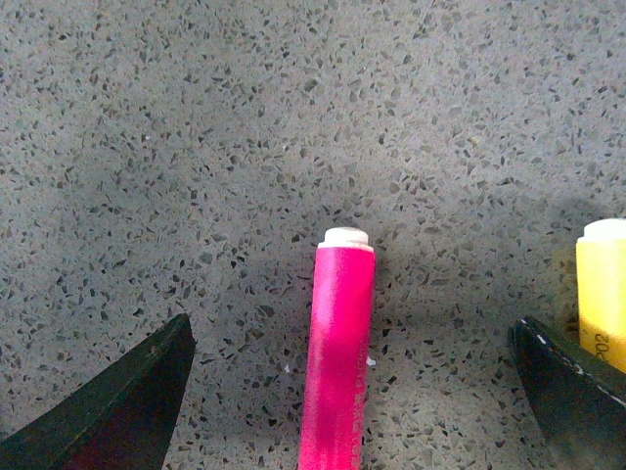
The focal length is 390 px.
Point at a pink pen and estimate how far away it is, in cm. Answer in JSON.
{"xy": [331, 431], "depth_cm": 9.0}
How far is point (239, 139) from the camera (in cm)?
11.7
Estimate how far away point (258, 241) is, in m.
0.11
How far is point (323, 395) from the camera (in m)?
0.09
